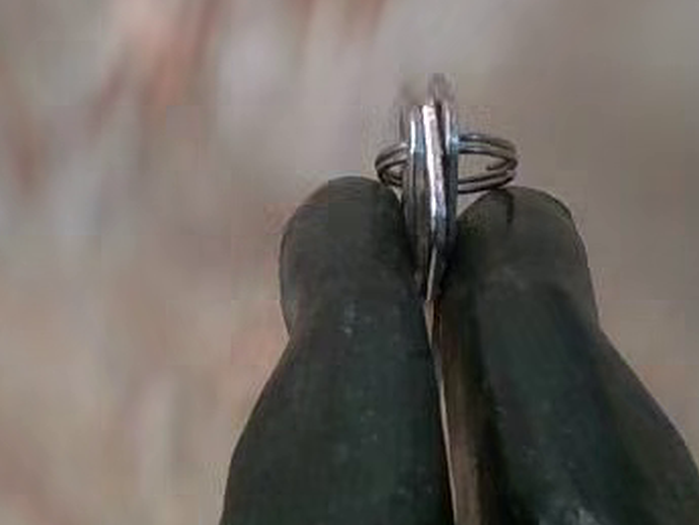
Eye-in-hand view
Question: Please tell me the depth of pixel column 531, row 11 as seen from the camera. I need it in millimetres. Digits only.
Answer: 179

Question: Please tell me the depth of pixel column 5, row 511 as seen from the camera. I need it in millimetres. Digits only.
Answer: 403

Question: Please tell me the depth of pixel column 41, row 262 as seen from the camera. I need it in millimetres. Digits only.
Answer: 284

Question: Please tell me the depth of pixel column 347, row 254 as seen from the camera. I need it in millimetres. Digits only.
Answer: 81

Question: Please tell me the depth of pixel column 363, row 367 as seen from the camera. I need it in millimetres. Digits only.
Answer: 64

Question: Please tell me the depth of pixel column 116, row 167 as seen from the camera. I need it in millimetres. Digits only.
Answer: 246

